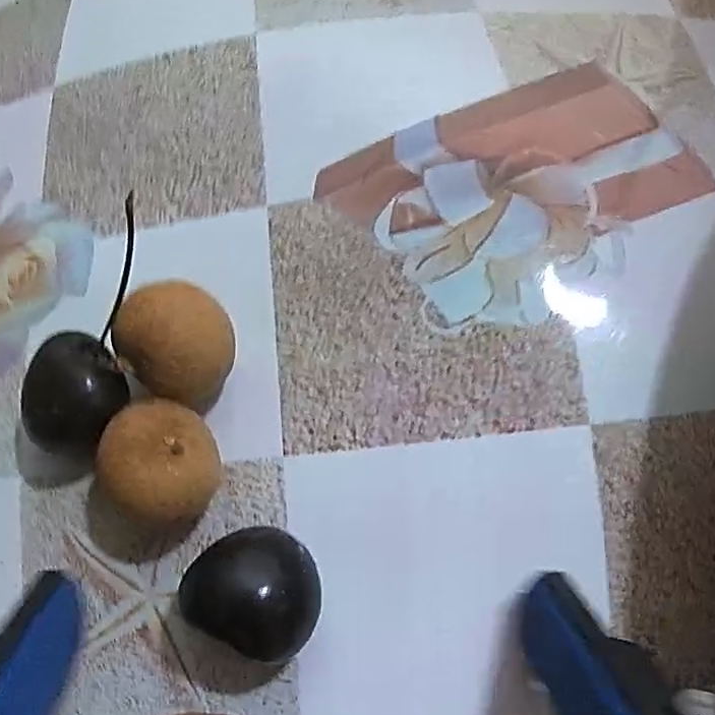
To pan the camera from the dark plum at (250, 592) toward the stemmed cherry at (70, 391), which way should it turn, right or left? Left.
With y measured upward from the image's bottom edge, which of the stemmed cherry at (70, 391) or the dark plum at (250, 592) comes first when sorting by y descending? The stemmed cherry.
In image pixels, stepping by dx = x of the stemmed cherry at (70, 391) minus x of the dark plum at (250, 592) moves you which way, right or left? Left.
